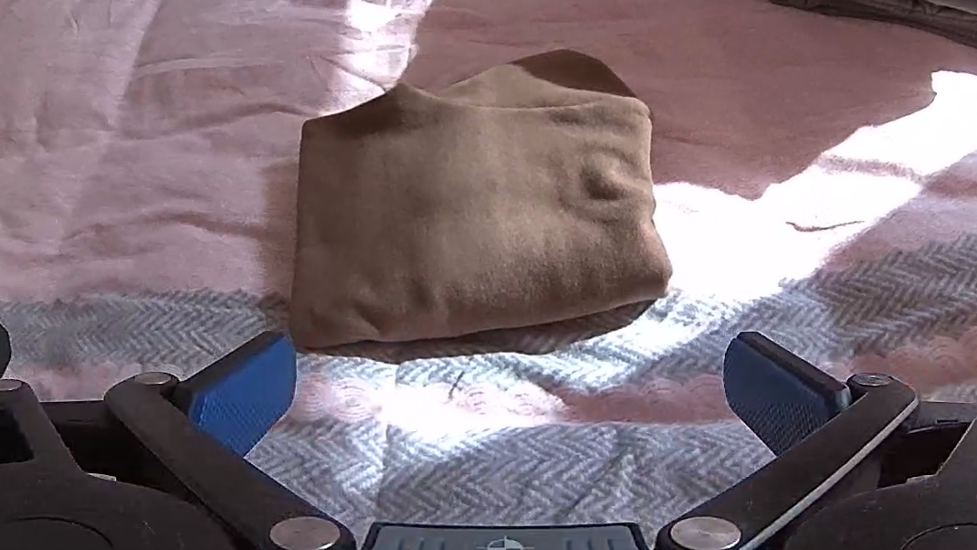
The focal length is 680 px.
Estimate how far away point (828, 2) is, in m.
0.565
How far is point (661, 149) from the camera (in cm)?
48.6
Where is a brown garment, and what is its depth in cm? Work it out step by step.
Location: (475, 205)
Edge pixels: (294, 236), (653, 186)
Span in pixels = √((653 - 294)² + (236 - 186)²) = 362 px
Actual span ≈ 23.8 cm
Depth = focal length × actual span / span in pixels = 680 × 23.8 / 362 = 44.7 cm
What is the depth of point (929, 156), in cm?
43.4
